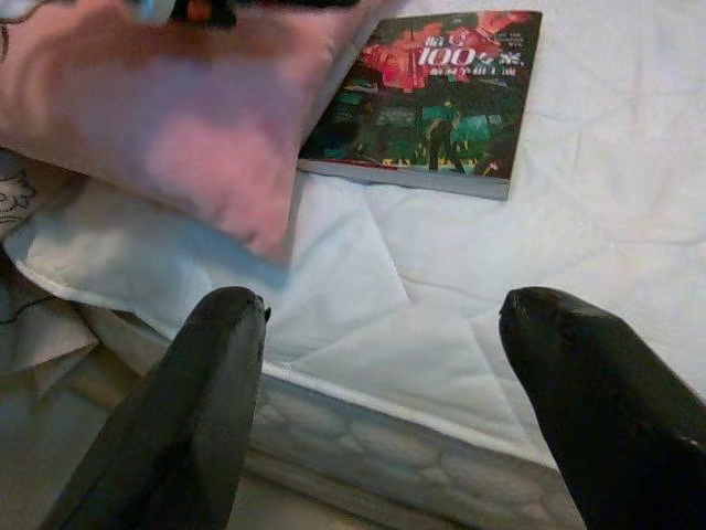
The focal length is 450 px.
**depth from camera for the pillow @ column 177, row 120
A rough figure will do.**
about 24 cm

**Checking: how far is the book @ column 435, row 94 from my camera right now? A rough figure will do.**
about 32 cm

**In this picture, how far from the camera is the spot at column 570, row 469? A rough figure will do.**
about 8 cm

**3.4 cm: is the spot at column 191, row 370 farther than that from the camera?**
yes

**What's the z-distance of the spot at column 209, row 398 from the camera? A rough figure will do.**
about 6 cm

**What distance is the spot at column 286, row 133 from the camera at? A rough figure will do.**
about 28 cm

**How far from the camera would you say the spot at column 178, row 382 is? A rough figure will do.**
about 6 cm

**In this picture, how far from the camera is the spot at column 480, row 292? A rough figure will do.**
about 25 cm

